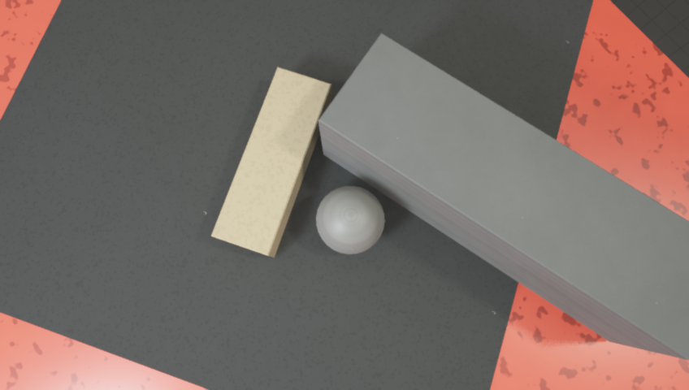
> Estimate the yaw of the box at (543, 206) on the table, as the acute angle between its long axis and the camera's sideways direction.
34°
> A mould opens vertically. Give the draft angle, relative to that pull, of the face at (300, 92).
90°
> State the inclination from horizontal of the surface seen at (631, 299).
0°
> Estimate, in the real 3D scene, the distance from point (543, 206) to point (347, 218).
106 millimeters
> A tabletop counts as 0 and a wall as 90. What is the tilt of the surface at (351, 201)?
25°
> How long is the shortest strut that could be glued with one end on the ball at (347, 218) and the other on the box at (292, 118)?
19 millimeters
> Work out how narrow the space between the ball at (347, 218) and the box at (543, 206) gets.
9 millimeters
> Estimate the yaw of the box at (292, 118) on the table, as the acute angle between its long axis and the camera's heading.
18°
